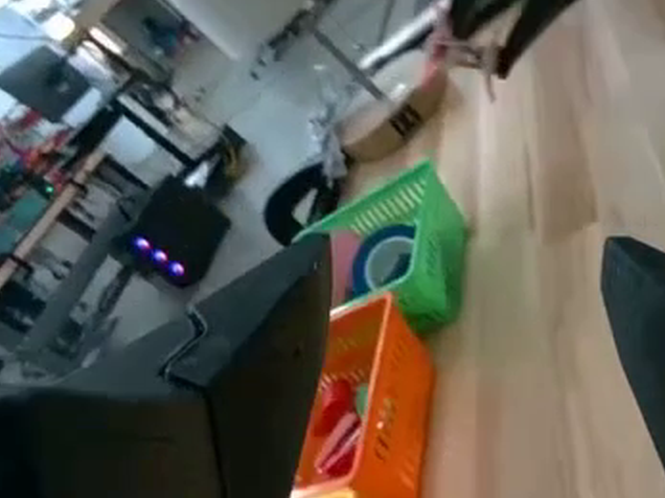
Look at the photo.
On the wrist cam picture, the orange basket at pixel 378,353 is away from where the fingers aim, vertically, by 15.6 cm down.
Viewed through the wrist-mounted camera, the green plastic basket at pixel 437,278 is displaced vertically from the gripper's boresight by 14.8 cm down.
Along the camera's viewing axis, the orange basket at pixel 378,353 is 33.8 cm out.
